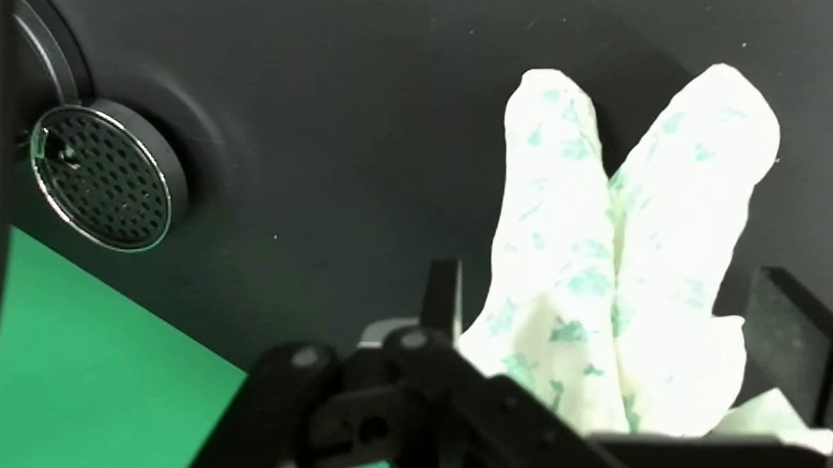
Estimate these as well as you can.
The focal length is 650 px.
Before I do anything, I need to know how wide the round grated tray at pixel (105, 176) is. Answer in a sentence. The round grated tray at pixel (105, 176) is approximately 9.0 centimetres in width.
Depth of the round grated tray at pixel (105, 176) from the viewer? Answer in a sentence. The estimated depth of the round grated tray at pixel (105, 176) from the camera is 36.9 centimetres.
